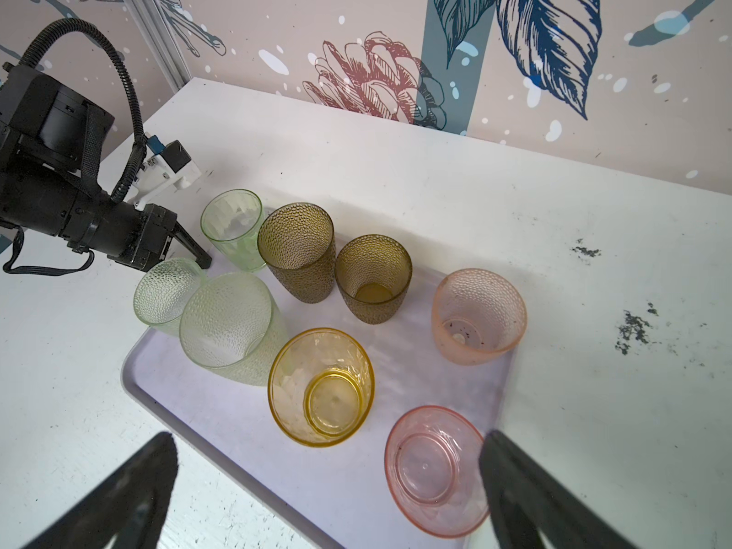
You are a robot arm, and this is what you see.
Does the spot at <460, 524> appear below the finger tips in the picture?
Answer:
Yes
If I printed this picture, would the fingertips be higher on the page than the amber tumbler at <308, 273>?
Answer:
No
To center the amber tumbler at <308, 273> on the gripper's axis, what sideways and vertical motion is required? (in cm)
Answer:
1.7 centimetres left; 5.1 centimetres down
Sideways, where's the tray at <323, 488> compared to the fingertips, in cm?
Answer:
0.3 centimetres left
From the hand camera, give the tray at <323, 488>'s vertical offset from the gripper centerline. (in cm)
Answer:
20.6 centimetres down
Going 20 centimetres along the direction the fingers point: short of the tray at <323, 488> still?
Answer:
No
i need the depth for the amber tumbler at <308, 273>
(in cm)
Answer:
30.0 centimetres
